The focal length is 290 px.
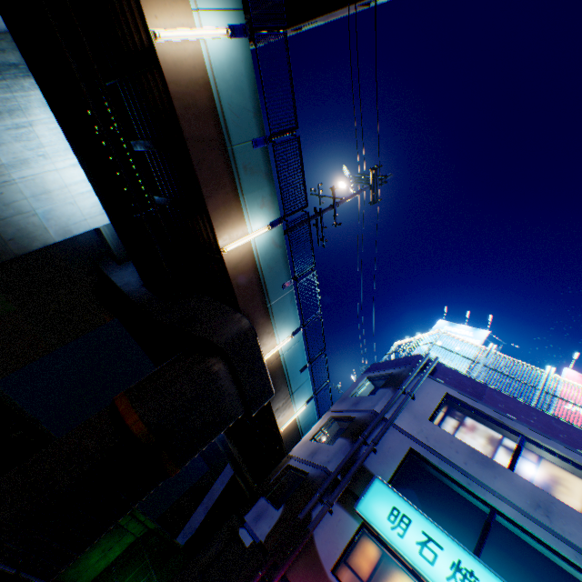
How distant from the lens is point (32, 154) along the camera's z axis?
11.7 metres

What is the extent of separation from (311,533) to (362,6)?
2533 cm

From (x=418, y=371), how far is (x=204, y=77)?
13348 mm

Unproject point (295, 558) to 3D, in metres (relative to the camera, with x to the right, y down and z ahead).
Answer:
(0.12, 7.93, 8.62)

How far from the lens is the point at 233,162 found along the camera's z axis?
327 inches

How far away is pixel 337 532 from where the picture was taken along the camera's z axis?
8961 millimetres

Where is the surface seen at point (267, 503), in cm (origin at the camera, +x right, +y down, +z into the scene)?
(-88, 803, 1101)

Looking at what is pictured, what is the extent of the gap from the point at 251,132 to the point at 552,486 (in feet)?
48.3

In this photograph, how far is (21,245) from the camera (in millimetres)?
12344

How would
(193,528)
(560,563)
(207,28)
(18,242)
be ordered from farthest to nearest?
(193,528) → (18,242) → (560,563) → (207,28)

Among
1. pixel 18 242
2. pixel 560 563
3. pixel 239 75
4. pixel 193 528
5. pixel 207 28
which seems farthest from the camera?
pixel 193 528

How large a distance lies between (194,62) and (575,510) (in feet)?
52.3

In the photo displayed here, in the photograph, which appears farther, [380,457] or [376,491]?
[380,457]

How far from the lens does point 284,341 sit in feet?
41.2

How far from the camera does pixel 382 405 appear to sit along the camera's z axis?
39.9 feet

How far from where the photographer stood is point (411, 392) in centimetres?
1201

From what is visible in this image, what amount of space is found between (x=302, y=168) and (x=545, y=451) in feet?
42.7

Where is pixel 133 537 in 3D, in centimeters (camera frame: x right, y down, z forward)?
(-1349, 2110, 2488)

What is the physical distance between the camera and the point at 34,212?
12289 mm

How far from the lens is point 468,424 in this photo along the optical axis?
456 inches

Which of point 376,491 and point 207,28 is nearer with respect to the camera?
point 207,28

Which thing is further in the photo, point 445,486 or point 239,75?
point 445,486

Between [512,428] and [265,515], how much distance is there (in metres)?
9.56
